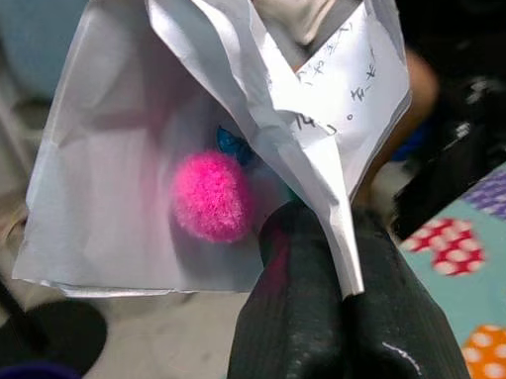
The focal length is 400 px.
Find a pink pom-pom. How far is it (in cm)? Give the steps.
Pixel: (211, 196)
Endpoints: (213, 150), (213, 242)
Apparent size = 242 - 150 = 92 px
Actual size ≈ 2.4 cm
Distance from the camera = focal length × actual size / apparent size = 400 × 2.4 / 92 = 10.4 cm
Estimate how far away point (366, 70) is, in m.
0.111
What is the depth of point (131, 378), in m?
0.875
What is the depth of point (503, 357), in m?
0.458
